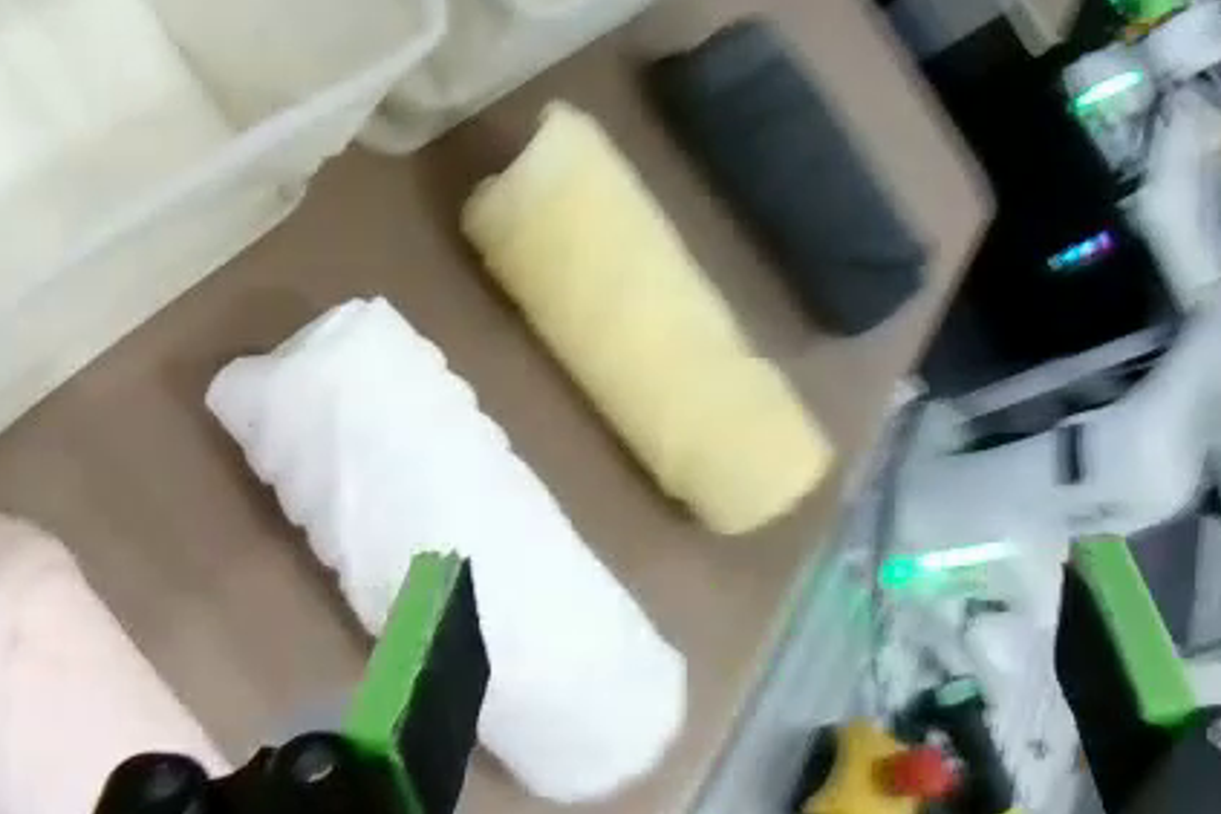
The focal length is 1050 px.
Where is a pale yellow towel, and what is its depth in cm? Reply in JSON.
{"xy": [567, 229], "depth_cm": 44.7}
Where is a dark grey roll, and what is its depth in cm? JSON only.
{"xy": [740, 105], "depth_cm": 59.4}
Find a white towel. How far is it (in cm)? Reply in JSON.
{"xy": [382, 454], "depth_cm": 33.5}
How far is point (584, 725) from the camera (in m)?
0.354
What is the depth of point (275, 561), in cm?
35.1
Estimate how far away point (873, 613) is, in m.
0.842
